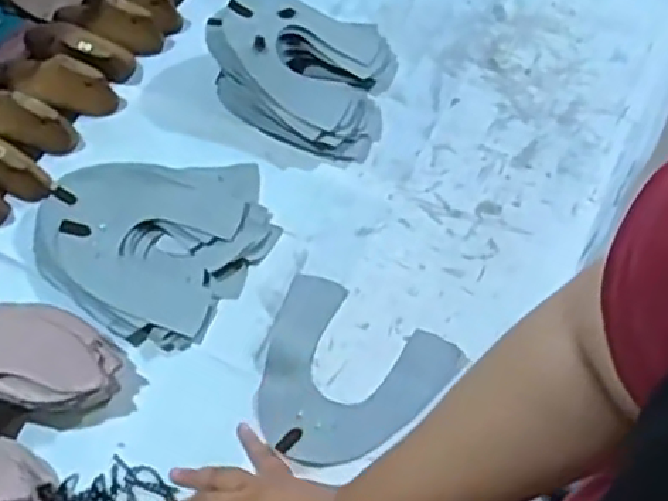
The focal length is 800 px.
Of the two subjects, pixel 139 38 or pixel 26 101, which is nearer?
pixel 26 101

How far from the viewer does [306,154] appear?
843mm

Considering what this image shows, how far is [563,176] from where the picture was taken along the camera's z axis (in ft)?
2.686

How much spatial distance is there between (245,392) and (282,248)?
5.96 inches

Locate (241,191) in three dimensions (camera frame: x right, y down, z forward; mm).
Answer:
(-95, -61, 822)

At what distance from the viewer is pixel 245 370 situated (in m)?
0.718

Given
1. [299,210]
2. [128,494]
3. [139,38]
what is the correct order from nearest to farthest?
[128,494], [299,210], [139,38]

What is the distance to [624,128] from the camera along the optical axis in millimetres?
852

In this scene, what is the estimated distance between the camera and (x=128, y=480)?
667mm

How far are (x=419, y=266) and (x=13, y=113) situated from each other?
1.490ft

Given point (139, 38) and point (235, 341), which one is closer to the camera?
point (235, 341)

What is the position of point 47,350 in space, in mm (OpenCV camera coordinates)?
(-241, 84, 678)

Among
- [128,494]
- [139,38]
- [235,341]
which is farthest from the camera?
[139,38]

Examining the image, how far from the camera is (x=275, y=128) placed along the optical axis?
85.6 cm

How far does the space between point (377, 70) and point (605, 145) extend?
0.263 metres

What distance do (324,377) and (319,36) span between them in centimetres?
39.0

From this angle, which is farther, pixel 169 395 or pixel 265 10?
pixel 265 10

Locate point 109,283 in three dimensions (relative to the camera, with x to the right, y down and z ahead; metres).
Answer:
(-0.210, 0.031, 0.754)

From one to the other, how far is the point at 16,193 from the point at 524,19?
2.013 feet

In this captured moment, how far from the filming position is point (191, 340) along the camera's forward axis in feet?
2.397

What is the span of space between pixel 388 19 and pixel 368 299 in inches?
14.46

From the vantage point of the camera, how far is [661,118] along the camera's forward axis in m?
0.858

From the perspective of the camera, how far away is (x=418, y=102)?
893 mm
